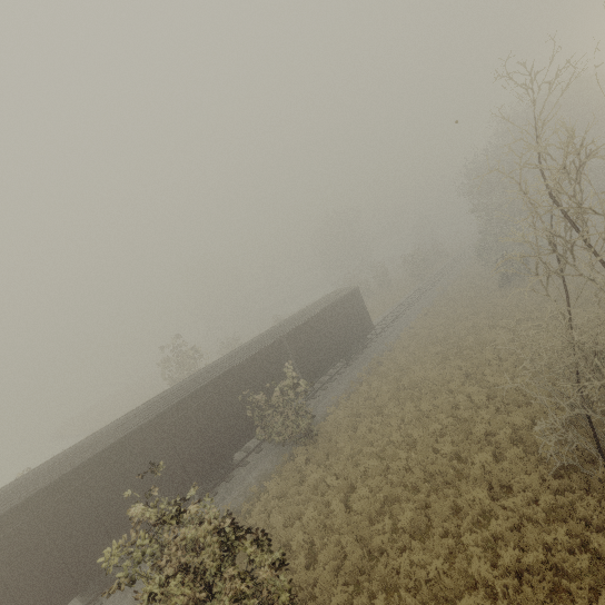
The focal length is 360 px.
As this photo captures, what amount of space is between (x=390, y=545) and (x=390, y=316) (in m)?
24.6

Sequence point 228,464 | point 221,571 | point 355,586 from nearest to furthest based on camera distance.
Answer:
point 221,571
point 355,586
point 228,464

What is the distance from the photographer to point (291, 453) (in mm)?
18102

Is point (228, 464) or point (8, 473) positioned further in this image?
point (8, 473)

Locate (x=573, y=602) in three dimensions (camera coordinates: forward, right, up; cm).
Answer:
(782, 594, -656)

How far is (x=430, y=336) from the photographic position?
2586 centimetres

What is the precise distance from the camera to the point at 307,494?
14.6m

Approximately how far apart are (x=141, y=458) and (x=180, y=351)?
17371mm

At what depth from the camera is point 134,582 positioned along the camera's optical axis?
6.29 metres

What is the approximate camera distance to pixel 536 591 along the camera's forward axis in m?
7.82

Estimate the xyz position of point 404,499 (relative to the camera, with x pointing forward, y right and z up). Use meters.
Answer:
(12.47, 3.56, -6.86)

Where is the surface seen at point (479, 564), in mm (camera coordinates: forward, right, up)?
(8960, 4444, -6538)

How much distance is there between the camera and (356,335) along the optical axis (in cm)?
2602

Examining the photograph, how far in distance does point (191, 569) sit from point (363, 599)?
5.35 meters

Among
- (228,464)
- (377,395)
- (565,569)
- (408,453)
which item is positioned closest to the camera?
(565,569)

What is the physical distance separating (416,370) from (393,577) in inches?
506

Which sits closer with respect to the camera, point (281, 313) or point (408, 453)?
point (408, 453)

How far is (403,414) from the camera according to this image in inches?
685

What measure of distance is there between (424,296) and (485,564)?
29611 millimetres

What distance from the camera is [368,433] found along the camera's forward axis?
17.2 meters
